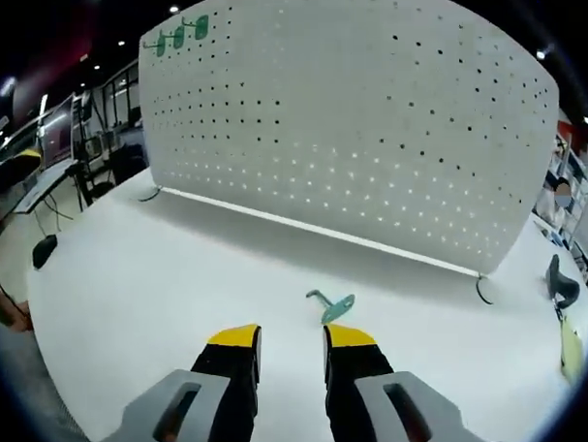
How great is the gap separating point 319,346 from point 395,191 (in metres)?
0.198

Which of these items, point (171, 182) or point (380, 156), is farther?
point (171, 182)

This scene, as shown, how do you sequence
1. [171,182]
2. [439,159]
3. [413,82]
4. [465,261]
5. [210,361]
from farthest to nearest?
[171,182] > [465,261] > [439,159] > [413,82] > [210,361]

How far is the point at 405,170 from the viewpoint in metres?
0.213

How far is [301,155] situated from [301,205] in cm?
7.5

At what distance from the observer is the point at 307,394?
5.01 inches

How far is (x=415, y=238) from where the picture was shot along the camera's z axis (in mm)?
255

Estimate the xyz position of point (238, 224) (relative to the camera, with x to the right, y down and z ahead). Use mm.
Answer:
(-86, 5, 313)

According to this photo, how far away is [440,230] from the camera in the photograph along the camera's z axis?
0.761 feet

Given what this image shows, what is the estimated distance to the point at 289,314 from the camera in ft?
0.643

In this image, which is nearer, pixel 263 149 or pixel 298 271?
pixel 298 271

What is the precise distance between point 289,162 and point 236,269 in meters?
0.154

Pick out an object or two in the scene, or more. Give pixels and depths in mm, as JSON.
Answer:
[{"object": "teal hook", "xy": [331, 306], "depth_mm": 184}, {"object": "white table", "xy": [153, 311], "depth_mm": 175}, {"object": "white pegboard", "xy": [366, 117], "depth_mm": 198}]

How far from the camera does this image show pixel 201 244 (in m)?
0.272

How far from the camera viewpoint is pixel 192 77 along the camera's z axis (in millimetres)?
228

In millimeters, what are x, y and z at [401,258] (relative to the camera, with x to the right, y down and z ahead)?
(160, 54, 271)

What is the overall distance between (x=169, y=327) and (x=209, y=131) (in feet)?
0.896

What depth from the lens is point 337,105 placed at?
0.660ft
